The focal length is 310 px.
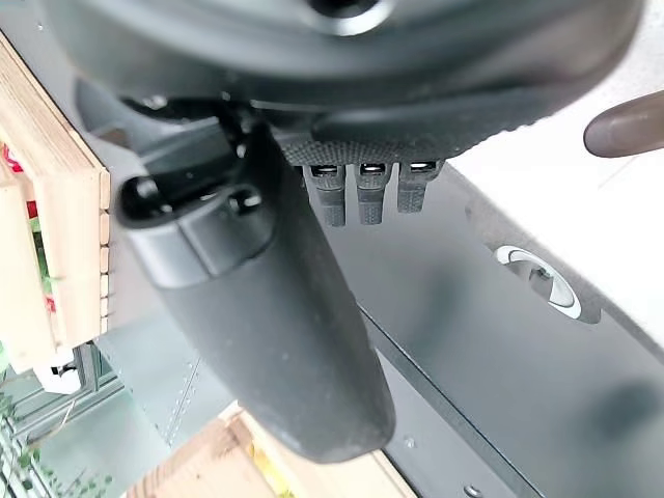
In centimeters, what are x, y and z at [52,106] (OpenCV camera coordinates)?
(-36.3, -20.1, 40.6)

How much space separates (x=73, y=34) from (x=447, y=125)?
6.0cm

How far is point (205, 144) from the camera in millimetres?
54

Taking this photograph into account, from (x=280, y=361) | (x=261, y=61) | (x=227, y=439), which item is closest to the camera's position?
(x=261, y=61)

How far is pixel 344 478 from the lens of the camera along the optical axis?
9.57 inches

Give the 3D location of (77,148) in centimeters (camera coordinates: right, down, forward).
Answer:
(-31.5, -13.8, 39.0)

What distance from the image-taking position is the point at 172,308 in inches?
2.52

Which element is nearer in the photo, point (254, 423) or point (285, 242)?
point (285, 242)

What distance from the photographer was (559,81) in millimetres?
48

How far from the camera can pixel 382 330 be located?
0.891 feet

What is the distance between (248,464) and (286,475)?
0.030 metres

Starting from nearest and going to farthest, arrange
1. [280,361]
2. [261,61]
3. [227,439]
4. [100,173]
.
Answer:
[261,61]
[280,361]
[227,439]
[100,173]

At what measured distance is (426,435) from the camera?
24.1 cm

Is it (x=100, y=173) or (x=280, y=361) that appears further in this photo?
(x=100, y=173)

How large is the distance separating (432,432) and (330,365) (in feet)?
0.691

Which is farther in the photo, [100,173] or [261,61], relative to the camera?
[100,173]

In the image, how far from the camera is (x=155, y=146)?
54 millimetres

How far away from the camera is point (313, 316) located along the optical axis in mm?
70

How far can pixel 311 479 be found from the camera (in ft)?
0.765

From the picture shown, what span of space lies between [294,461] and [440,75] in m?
0.264

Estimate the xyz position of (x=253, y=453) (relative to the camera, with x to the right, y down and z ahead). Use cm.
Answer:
(-5.5, 14.1, 22.6)

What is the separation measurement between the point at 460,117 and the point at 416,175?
3.09 inches

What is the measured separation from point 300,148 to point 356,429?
0.078 m
